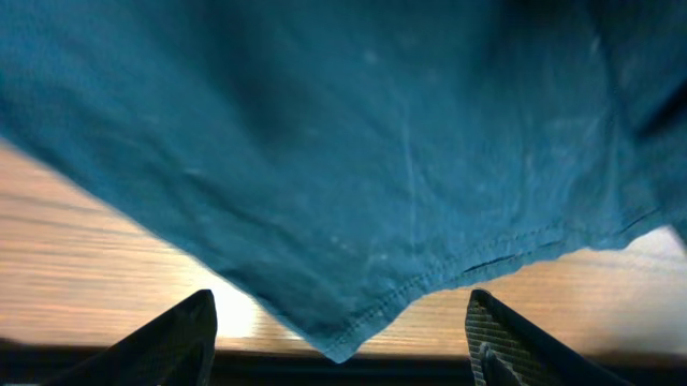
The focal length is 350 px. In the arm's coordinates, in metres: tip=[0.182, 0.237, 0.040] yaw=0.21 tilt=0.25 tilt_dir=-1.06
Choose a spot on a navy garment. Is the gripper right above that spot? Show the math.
Navy garment: at (376, 150)
Going straight down, the gripper lands at: (330, 192)
Error right in the image ~ 0.016 m
Error up in the image ~ 0.019 m
Image right, in the arm's axes = (cos(yaw), sin(yaw)) = (cos(0.21), sin(0.21)) = (0.978, 0.208)
Image up, in the arm's axes = (-sin(yaw), cos(yaw)) = (-0.208, 0.978)
Move = error right * image right + error up * image up = 0.016 * (0.978, 0.208) + 0.019 * (-0.208, 0.978) = (0.012, 0.022) m
Goal = tip + move = (0.182, 0.237) + (0.012, 0.022) = (0.194, 0.259) m
Distance to move = sqrt(0.012**2 + 0.022**2) = 0.025 m
Lined up (within 0.02 m)? 0.025 >= 0.02, so no
